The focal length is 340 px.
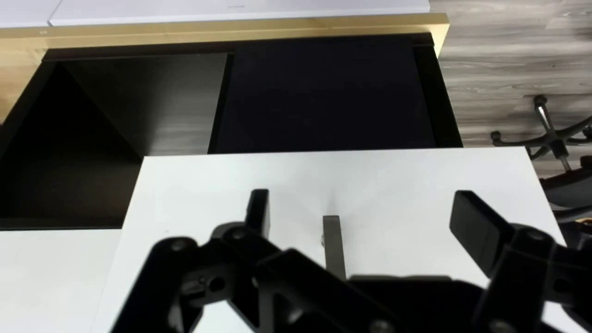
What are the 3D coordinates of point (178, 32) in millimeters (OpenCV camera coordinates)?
(-239, -269, 676)

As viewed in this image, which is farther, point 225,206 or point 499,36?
point 499,36

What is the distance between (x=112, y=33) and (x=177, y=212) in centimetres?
57.4

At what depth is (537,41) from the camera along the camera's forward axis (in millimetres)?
1751

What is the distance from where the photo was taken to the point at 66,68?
27.19 inches

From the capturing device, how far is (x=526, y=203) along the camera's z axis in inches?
10.16

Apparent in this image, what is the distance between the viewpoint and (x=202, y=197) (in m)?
0.285

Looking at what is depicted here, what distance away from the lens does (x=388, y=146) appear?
49.3 cm

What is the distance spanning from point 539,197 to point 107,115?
33.47 inches

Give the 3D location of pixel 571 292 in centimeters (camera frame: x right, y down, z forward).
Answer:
(9.1, 4.2, 11.4)

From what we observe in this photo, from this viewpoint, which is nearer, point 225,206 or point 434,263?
point 434,263

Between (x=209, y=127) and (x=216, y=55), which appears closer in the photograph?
(x=216, y=55)

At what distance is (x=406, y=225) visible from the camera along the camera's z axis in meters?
0.257

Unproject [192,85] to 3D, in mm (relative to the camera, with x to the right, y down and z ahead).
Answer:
(-230, -177, 733)

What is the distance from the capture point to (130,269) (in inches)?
10.04

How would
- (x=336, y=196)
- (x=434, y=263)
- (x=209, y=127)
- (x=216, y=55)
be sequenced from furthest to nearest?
(x=209, y=127) → (x=216, y=55) → (x=336, y=196) → (x=434, y=263)

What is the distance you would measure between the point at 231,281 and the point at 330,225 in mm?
122

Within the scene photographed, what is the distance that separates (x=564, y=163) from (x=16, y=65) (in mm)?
2708

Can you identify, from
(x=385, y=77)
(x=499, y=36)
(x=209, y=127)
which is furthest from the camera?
(x=499, y=36)

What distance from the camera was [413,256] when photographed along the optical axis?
0.244 meters

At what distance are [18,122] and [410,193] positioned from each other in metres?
0.660

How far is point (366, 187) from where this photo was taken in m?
0.278

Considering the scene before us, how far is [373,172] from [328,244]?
9.1 centimetres
